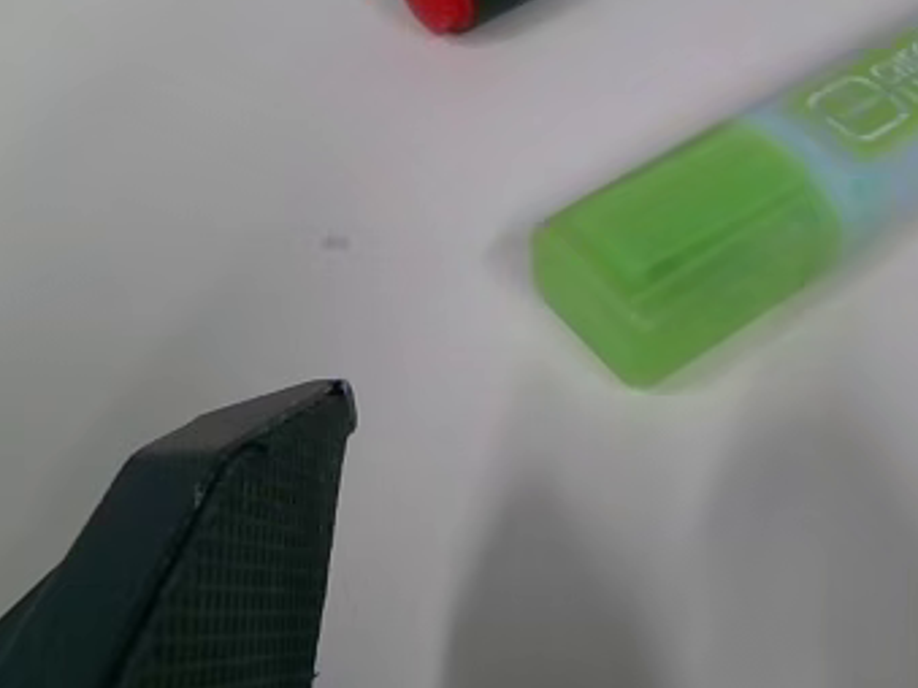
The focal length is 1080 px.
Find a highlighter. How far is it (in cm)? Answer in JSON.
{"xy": [705, 237], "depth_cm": 13.7}
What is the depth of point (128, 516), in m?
0.068
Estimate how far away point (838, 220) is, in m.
0.146
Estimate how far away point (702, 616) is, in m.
0.115
